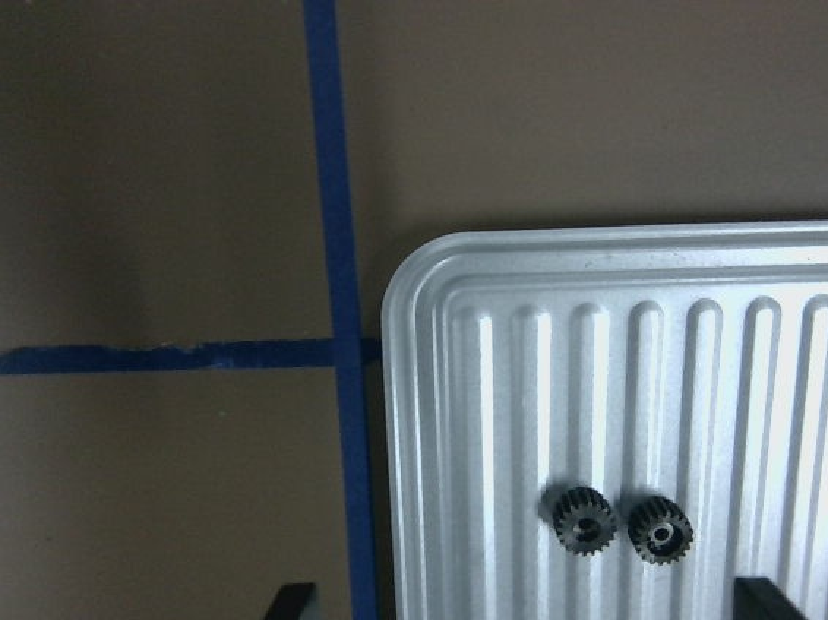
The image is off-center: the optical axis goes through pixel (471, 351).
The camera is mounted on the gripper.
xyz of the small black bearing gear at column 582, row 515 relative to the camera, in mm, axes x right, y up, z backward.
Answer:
40, -59, -245
